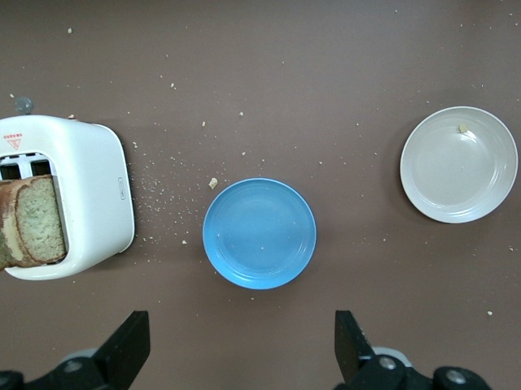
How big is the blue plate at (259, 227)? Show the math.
True size: about 19.7 cm
Opposite edges: (203, 233), (316, 233)
Size in the image = 316 - 203 = 113 px
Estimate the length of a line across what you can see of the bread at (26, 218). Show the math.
True size: about 10.5 cm
Opposite edges: (22, 179), (33, 266)
Size in the image = sqrt((33 - 22)^2 + (266 - 179)^2) = 88 px
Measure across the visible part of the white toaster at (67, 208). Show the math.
True size: about 21.0 cm
Opposite edges: (62, 119), (71, 274)
Size in the image = sqrt((71 - 62)^2 + (274 - 119)^2) = 155 px
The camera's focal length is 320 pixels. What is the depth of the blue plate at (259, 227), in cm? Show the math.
Distance from the camera = focal length * true size / size in the image = 320 * 19.7 / 113 = 55.8 cm
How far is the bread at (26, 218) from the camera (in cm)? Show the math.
Distance from the camera = focal length * true size / size in the image = 320 * 10.5 / 88 = 38.2 cm
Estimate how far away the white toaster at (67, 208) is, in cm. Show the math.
Distance from the camera = focal length * true size / size in the image = 320 * 21.0 / 155 = 43.4 cm
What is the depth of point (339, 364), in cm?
13.8
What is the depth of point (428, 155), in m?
0.540
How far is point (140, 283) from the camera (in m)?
0.586
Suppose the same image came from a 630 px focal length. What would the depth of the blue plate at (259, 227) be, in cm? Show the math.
Distance from the camera = focal length * true size / size in the image = 630 * 19.7 / 113 = 109.8 cm
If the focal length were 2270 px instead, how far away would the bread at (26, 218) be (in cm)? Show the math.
Distance from the camera = focal length * true size / size in the image = 2270 * 10.5 / 88 = 270.9 cm
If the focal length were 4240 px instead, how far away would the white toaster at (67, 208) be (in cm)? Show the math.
Distance from the camera = focal length * true size / size in the image = 4240 * 21.0 / 155 = 574.5 cm
